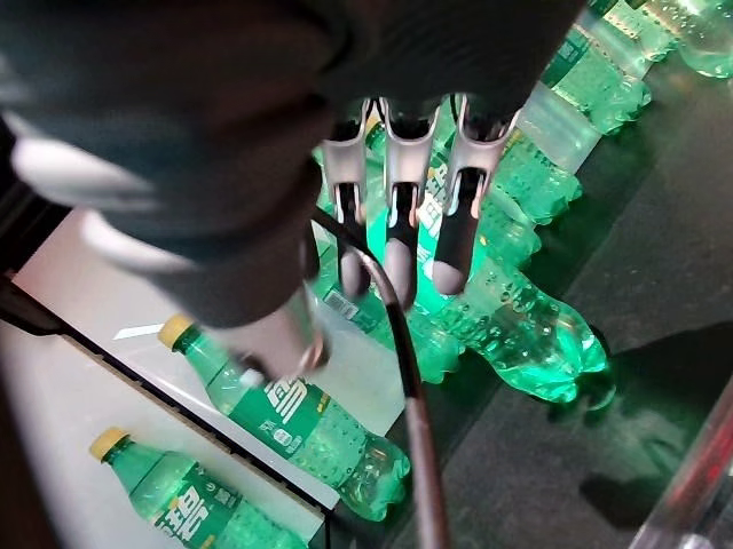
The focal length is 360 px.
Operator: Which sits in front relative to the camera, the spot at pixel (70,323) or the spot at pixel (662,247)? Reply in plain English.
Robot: The spot at pixel (662,247), by the look of it.
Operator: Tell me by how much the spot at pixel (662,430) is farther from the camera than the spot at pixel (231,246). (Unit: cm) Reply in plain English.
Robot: by 9.5 cm
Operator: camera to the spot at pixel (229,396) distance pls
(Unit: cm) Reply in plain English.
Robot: Around 28.4 cm.
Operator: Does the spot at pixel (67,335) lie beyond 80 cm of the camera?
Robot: no
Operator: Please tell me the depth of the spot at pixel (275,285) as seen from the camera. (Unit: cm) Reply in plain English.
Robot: Close to 8.1 cm.
